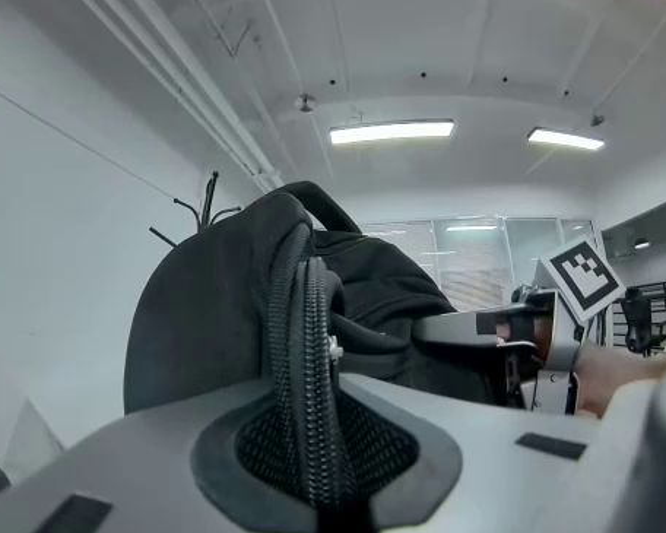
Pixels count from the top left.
- distance from camera to the point at [495, 162]?
- It's 269cm away.
- Can you tell me which is farther away, the point at [155, 173] or the point at [330, 75]?
- The point at [330, 75] is the farther one.
- What's the range from the camera to the point at [117, 329]?
- Looks like 99cm.
